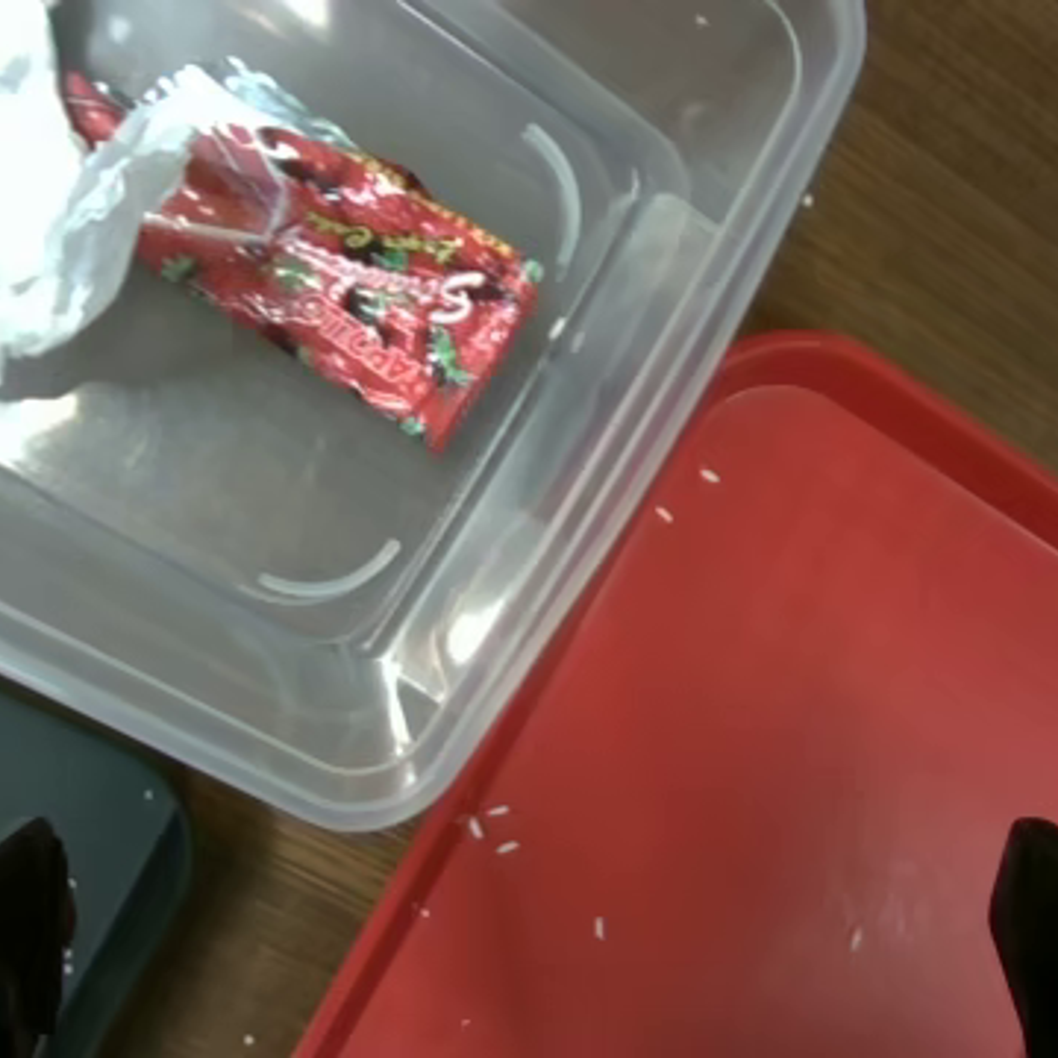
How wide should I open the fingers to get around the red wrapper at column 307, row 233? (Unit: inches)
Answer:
Something like 2.1 inches.
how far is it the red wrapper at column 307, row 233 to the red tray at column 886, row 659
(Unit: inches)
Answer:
Roughly 8.2 inches in a straight line.
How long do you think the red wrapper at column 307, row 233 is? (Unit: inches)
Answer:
That's around 3.4 inches.
